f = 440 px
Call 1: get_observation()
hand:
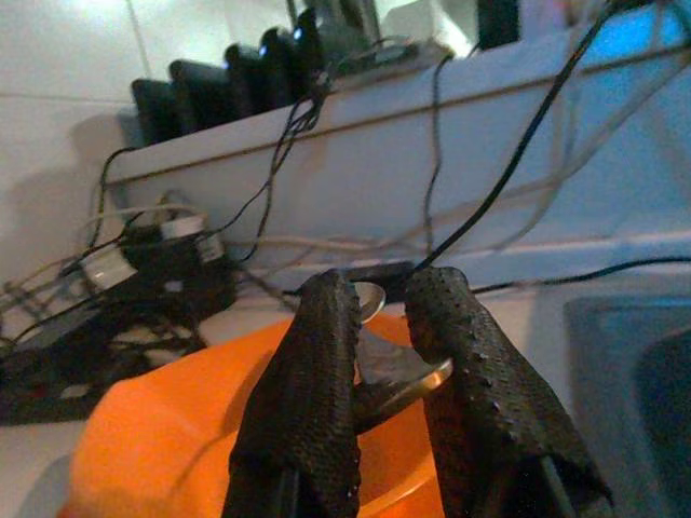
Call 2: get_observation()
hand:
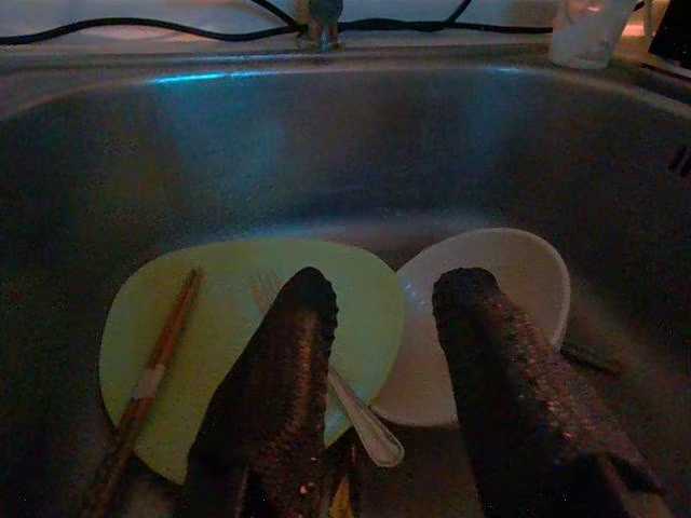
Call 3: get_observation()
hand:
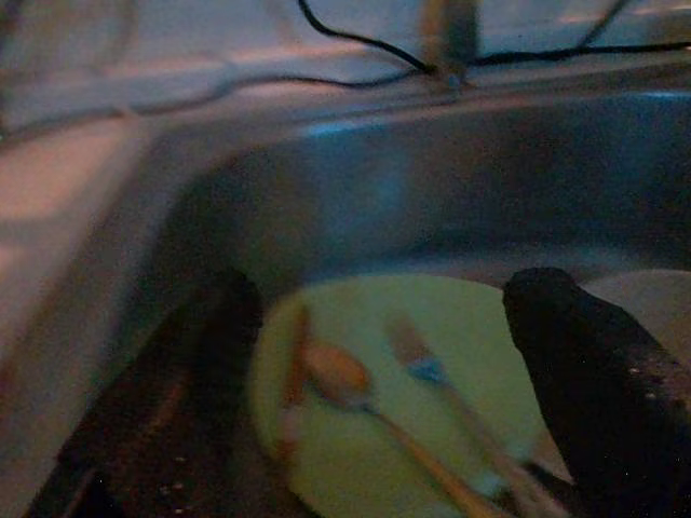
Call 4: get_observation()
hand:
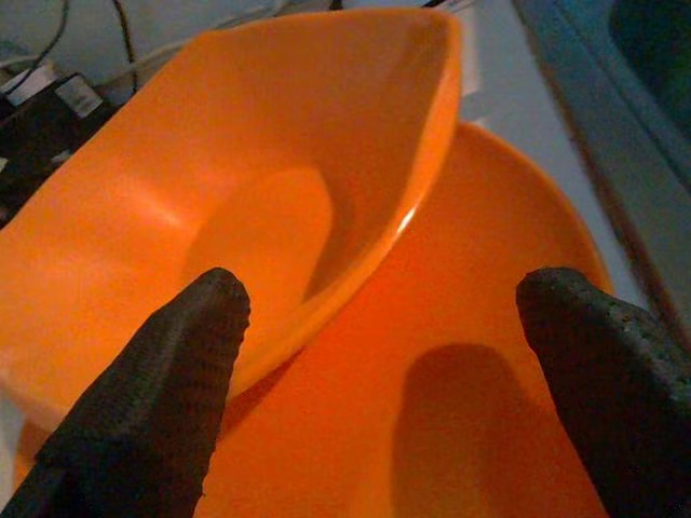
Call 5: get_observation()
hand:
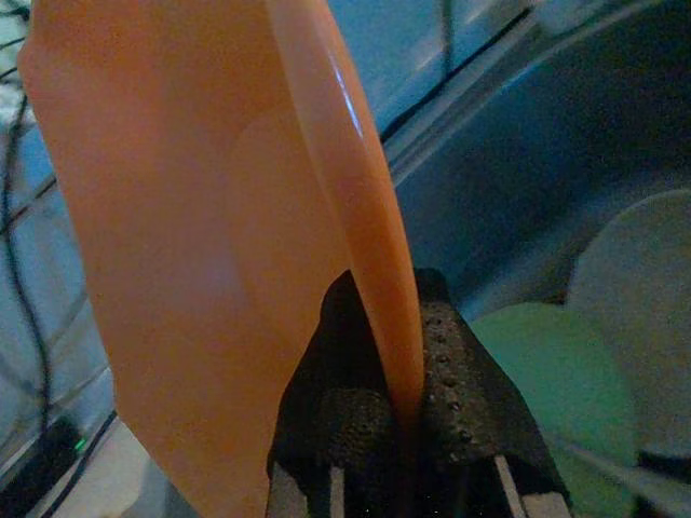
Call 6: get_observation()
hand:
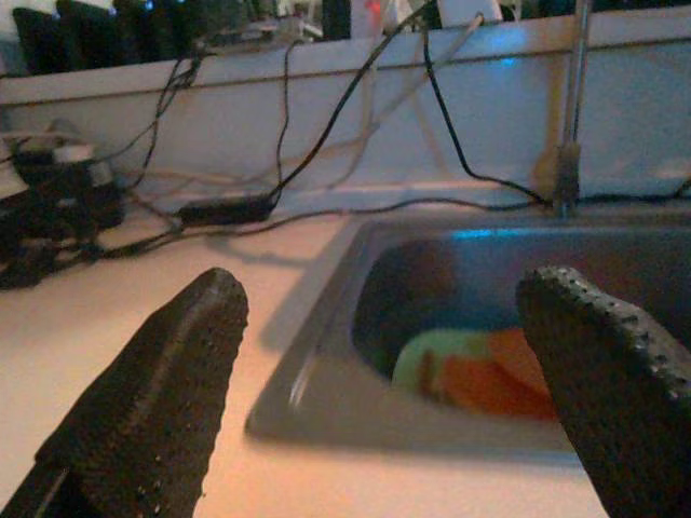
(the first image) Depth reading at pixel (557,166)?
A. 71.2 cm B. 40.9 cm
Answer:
B
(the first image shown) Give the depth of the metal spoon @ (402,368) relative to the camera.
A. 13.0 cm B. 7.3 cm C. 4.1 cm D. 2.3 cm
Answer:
B
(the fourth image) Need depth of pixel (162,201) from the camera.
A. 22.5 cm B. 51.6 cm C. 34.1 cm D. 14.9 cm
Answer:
A
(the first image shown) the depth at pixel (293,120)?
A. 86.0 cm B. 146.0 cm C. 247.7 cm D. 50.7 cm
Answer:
D
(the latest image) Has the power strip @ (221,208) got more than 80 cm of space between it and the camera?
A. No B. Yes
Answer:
A
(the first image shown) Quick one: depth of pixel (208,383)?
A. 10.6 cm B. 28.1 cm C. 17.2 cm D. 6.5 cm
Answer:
B
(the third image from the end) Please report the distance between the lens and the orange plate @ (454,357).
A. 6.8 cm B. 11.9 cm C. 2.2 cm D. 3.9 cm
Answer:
B
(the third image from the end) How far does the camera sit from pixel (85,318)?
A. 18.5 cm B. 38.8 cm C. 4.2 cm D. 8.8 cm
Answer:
A
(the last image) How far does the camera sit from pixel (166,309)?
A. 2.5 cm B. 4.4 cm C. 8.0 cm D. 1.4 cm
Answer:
C
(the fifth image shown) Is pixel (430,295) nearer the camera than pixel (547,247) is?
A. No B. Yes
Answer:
B
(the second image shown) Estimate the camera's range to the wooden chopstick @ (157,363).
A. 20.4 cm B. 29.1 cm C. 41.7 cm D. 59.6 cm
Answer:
B
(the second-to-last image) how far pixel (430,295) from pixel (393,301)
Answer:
1.3 cm
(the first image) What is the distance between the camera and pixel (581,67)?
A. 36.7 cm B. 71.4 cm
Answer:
A
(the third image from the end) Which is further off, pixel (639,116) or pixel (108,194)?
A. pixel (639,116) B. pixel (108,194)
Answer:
B
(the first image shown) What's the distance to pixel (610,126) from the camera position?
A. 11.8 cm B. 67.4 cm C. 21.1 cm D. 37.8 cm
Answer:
D
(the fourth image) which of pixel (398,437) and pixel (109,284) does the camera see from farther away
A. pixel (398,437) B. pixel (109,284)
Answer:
B
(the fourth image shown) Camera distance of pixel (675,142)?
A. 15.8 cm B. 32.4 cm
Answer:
A
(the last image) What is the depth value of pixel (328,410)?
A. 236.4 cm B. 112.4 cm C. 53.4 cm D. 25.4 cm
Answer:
D
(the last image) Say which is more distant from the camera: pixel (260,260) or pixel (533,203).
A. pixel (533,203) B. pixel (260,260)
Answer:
A
